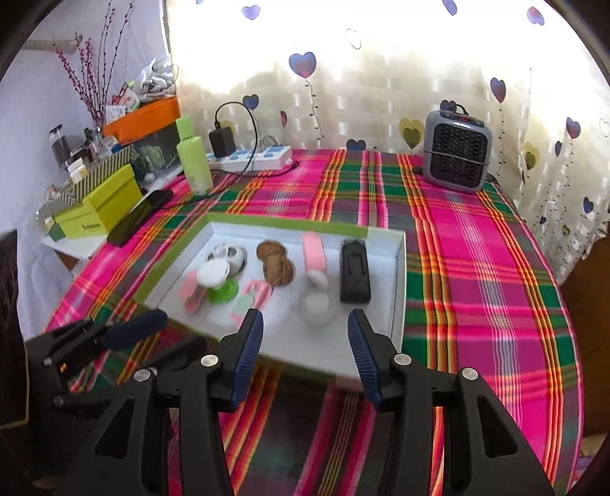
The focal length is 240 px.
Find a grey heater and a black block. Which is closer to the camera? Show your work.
Grey heater: pixel (456, 151), depth: about 28.2 cm
Black block: pixel (355, 271), depth: about 20.3 cm
Compare the depths: 20.3 < 28.2
Closer to the camera: black block
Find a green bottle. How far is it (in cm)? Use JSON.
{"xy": [195, 157], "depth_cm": 35.4}
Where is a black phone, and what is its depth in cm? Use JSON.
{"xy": [139, 218], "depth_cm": 35.6}
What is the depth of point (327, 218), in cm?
29.9
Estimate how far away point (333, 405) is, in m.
0.142
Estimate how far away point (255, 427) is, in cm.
13.4
